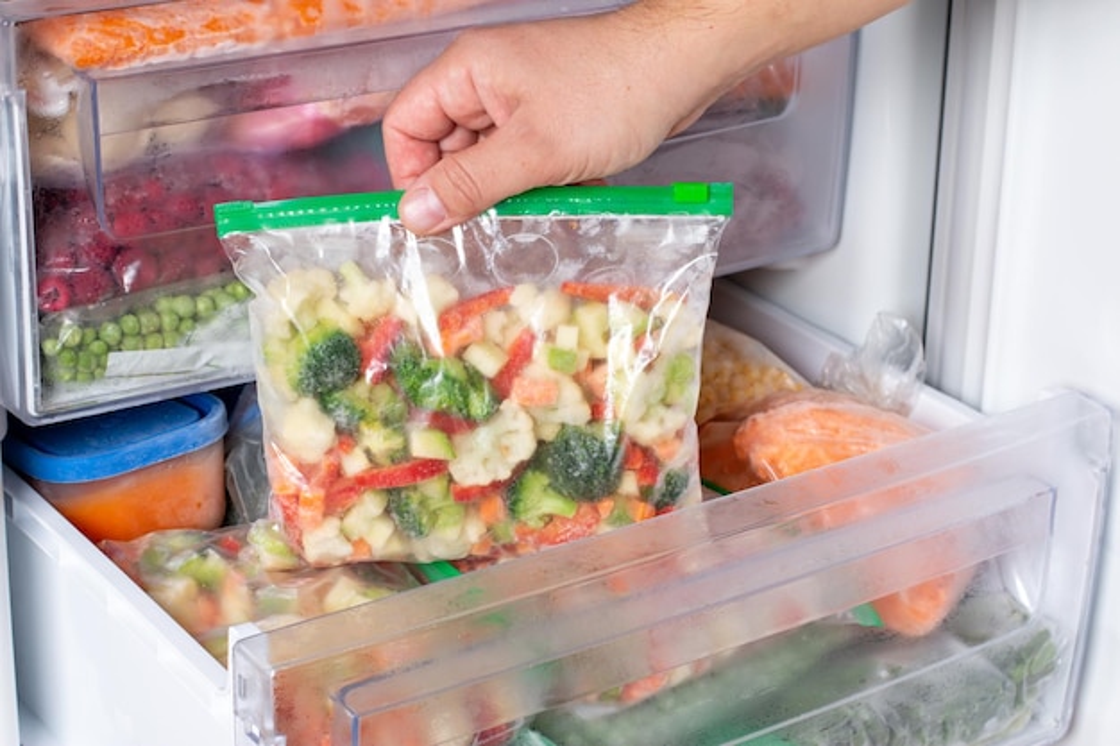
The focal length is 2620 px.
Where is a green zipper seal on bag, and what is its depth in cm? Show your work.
Location: (505, 208)
Edges: (215, 215), (730, 197)
Size in the image = √((730 - 215)² + (215 - 197)²) = 515 px
Real size ≈ 26.4 cm
Depth = focal length · real size / size in the image = 2620 · 26.4 / 515 = 134.3 cm
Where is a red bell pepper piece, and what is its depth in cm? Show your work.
Location: (380, 482)
Edges: (326, 498), (446, 462)
Size in the image = √((446 - 326)² + (498 - 462)²) = 125 px
Real size ≈ 6.3 cm
Depth = focal length · real size / size in the image = 2620 · 6.3 / 125 = 132.0 cm
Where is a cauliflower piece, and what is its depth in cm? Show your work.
Location: (494, 446)
Edges: (453, 478), (532, 417)
Size in the image = √((532 - 453)² + (478 - 417)²) = 100 px
Real size ≈ 5.1 cm
Depth = focal length · real size / size in the image = 2620 · 5.1 / 100 = 133.6 cm
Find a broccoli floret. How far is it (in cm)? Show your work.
Location: (442, 383)
Edges: (390, 358), (496, 410)
Size in the image = √((496 - 390)² + (410 - 358)²) = 118 px
Real size ≈ 5.9 cm
Depth = focal length · real size / size in the image = 2620 · 5.9 / 118 = 131.0 cm
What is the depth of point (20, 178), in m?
1.29
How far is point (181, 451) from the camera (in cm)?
143.1
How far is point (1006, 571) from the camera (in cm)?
144.5
